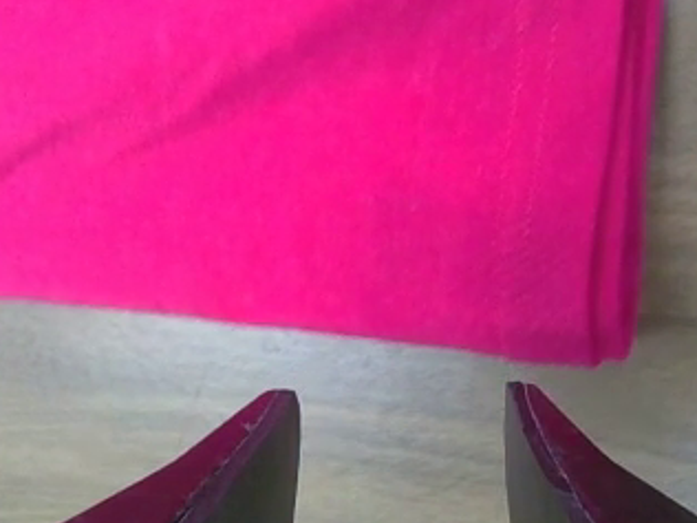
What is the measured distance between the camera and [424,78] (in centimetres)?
18.6

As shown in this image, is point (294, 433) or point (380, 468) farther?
point (380, 468)

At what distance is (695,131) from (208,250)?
0.375 ft

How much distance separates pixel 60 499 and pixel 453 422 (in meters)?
0.13

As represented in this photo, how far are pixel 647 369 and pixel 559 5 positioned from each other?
80 millimetres

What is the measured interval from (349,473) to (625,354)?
79 mm

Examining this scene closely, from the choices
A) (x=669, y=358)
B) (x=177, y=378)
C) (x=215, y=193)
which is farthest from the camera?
(x=177, y=378)

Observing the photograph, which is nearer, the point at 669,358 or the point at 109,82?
the point at 669,358

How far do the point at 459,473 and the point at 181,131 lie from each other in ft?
0.34

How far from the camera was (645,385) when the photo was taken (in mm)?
188

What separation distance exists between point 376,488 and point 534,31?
4.65 inches

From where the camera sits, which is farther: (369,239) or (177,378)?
(177,378)

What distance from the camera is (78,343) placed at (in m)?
0.25

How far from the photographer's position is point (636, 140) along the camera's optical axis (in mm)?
173

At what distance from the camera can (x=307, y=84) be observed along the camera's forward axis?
194mm

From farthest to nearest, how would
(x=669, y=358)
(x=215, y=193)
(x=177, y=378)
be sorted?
1. (x=177, y=378)
2. (x=215, y=193)
3. (x=669, y=358)

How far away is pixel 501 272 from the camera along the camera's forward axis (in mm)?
186

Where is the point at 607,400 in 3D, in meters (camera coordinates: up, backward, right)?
(-0.031, -0.192, 0.059)

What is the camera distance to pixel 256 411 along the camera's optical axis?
130mm

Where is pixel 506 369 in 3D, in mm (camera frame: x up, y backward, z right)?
(-25, -200, 37)

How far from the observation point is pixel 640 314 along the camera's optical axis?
0.605 feet

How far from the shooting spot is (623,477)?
98 mm

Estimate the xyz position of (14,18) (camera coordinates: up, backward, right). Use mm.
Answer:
(58, -218, -79)
